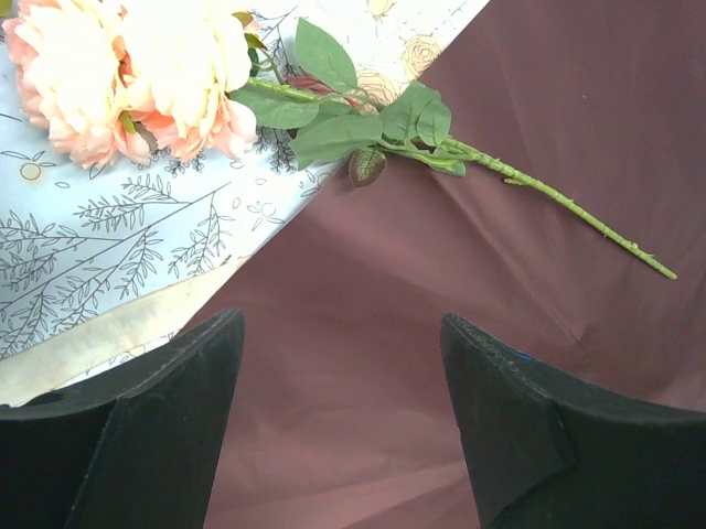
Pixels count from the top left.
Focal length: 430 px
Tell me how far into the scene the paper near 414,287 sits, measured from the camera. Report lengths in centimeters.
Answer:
Around 27.5 centimetres.
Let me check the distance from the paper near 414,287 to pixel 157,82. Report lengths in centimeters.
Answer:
Around 18.2 centimetres.
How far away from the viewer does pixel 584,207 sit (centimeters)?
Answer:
Around 30.4 centimetres.
